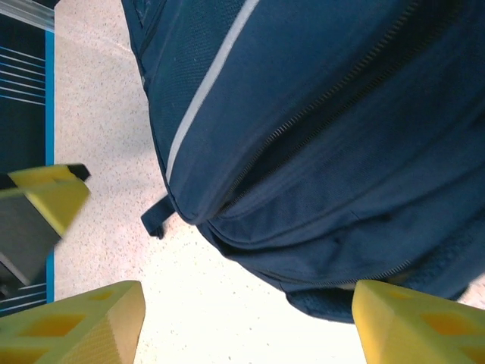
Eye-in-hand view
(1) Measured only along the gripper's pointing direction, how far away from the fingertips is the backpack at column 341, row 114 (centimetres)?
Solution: 7.6
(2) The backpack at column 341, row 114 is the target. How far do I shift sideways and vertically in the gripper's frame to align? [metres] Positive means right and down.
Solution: (0.046, -0.039)
